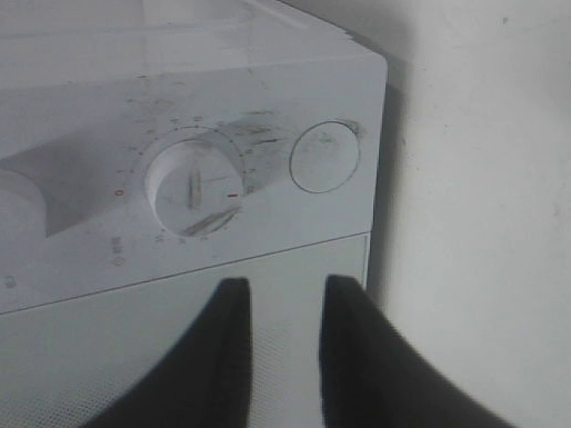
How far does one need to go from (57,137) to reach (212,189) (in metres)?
0.060

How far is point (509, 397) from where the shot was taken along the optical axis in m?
0.234

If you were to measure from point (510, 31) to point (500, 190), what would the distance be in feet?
0.194

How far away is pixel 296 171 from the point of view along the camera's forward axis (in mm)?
247

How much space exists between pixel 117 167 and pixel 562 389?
18.3 cm

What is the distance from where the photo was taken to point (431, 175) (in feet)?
0.832

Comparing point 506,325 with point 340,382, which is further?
point 506,325

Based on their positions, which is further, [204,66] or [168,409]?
[204,66]

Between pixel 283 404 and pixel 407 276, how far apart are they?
101 millimetres

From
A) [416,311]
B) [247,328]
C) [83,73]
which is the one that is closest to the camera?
[247,328]

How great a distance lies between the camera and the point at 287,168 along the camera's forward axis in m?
0.245

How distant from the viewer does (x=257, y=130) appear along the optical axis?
23.0 cm

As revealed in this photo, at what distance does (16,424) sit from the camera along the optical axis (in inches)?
10.07

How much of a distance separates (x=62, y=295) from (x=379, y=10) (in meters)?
0.197

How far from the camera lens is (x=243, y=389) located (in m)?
0.078

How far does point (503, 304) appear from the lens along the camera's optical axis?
0.226 metres

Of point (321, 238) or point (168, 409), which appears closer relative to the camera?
point (168, 409)

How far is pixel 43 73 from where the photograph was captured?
201 millimetres

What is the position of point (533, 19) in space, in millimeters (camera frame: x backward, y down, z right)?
(-185, -66, 84)

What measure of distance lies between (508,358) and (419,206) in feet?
0.251

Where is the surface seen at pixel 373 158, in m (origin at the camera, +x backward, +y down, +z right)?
(-0.260, -0.026, 0.042)

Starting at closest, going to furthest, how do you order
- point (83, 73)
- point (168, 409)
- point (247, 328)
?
point (168, 409)
point (247, 328)
point (83, 73)

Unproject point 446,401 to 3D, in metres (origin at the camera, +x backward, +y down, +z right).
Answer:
(-0.074, 0.024, 0.021)
